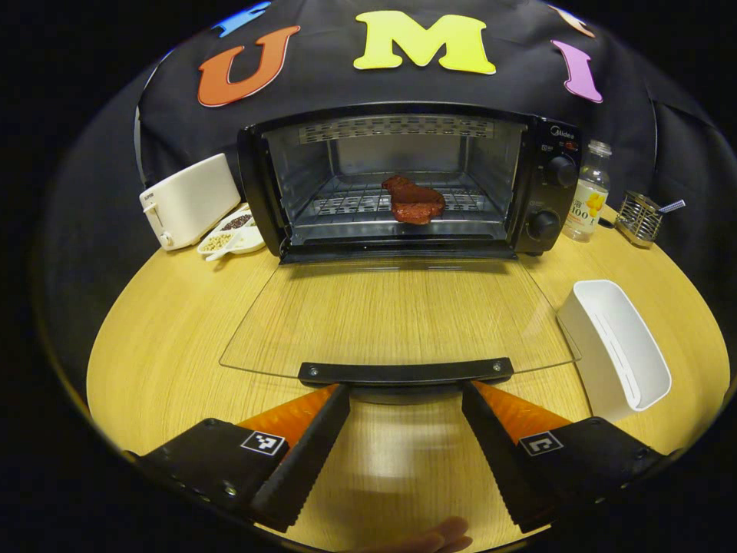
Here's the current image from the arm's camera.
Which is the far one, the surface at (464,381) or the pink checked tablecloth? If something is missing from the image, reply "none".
none
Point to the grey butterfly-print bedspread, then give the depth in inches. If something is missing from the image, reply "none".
none
